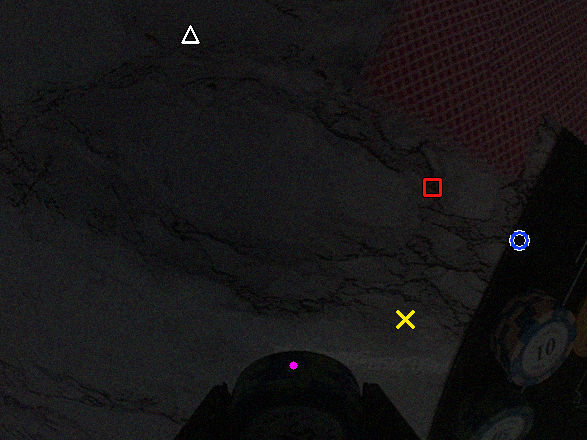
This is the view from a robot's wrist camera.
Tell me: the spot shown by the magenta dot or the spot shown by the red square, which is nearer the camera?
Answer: The spot shown by the magenta dot
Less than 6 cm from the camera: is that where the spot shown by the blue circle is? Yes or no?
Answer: No
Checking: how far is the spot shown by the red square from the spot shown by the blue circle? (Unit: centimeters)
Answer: ~4.9 cm
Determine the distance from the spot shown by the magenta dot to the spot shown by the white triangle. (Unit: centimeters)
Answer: ~12.1 cm
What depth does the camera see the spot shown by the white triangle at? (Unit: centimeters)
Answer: ~11.1 cm
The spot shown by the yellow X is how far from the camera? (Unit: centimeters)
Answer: ~13.0 cm
